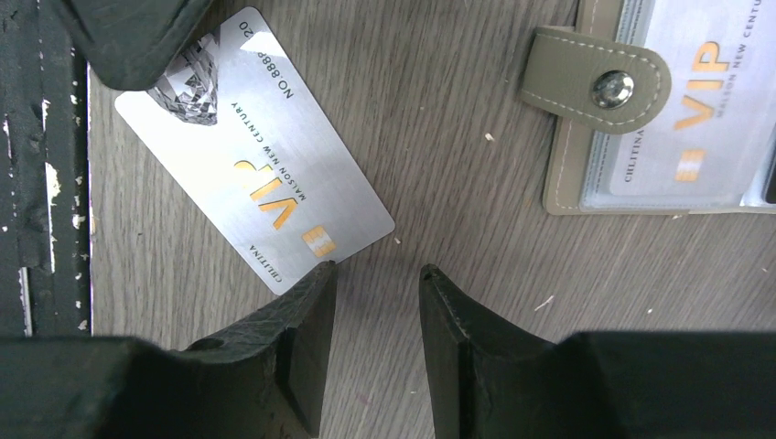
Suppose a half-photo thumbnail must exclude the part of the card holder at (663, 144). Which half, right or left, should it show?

left

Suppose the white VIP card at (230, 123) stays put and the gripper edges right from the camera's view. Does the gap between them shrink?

no

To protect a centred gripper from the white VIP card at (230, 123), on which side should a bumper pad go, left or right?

left

